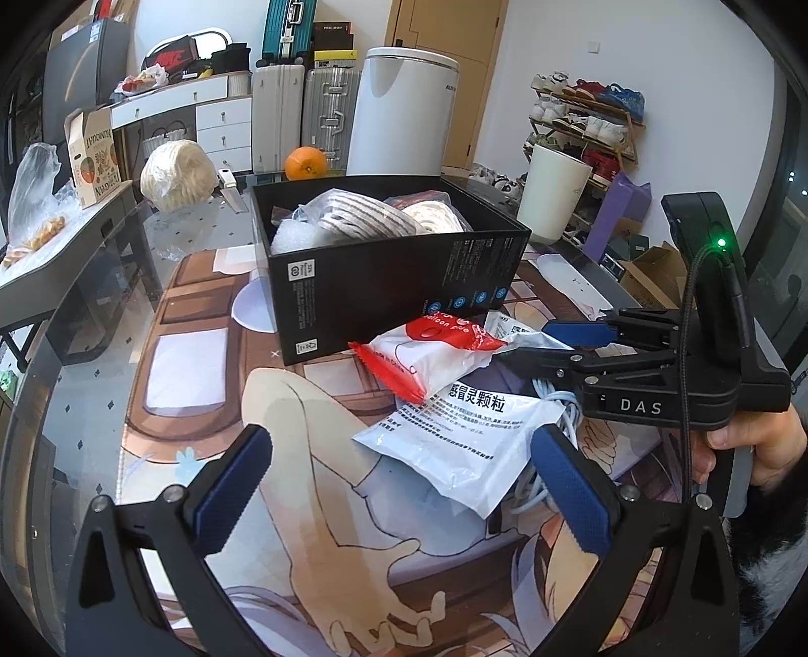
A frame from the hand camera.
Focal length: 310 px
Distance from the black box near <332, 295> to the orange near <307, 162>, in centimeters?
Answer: roughly 31.8 centimeters
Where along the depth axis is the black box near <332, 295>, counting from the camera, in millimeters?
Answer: About 156 millimeters from the camera.
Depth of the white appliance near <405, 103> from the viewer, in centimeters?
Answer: I'd estimate 31.3 centimeters.
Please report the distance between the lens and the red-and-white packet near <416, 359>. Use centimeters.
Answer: Close to 14.9 centimeters.
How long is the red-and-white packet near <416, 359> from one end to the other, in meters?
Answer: I'd say 0.064 meters.
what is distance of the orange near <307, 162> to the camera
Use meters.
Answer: Estimated at 0.367 meters.
